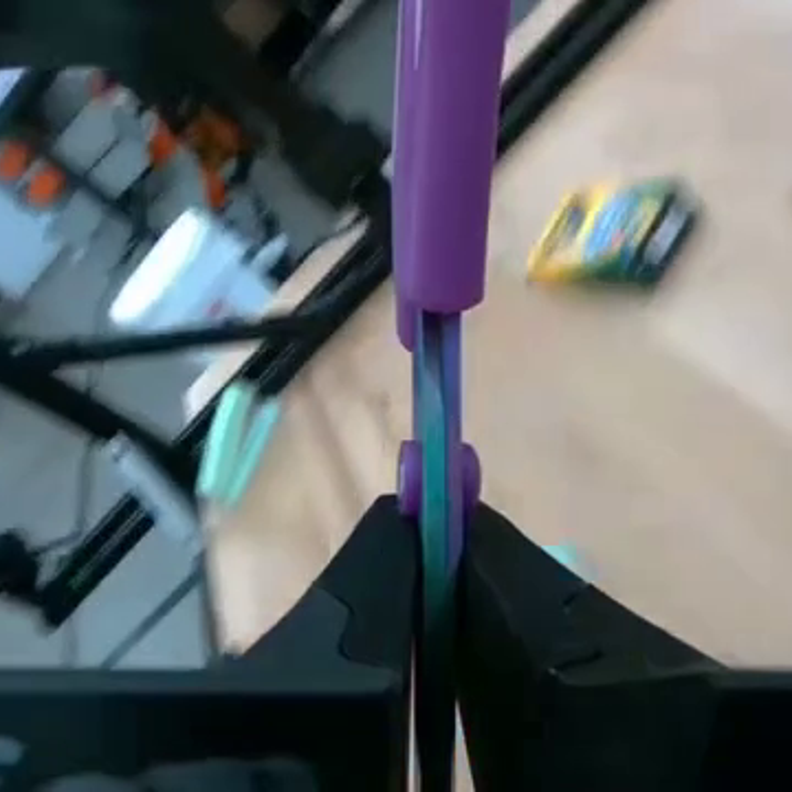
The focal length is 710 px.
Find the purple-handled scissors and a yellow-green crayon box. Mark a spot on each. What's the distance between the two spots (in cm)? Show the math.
Purple-handled scissors: pixel (452, 34), depth ~ 8.0 cm
Yellow-green crayon box: pixel (619, 227), depth ~ 48.6 cm
Gap across the image ~ 18.9 cm
Depth gap = 48.6 - 8.0 = 40.6 cm
Distance = sqrt(gap across the image**2 + depth gap**2) = sqrt(18.9**2 + 40.6**2) = 44.8 cm
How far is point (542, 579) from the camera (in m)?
0.076
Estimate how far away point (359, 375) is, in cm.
67.7
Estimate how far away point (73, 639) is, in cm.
271.0
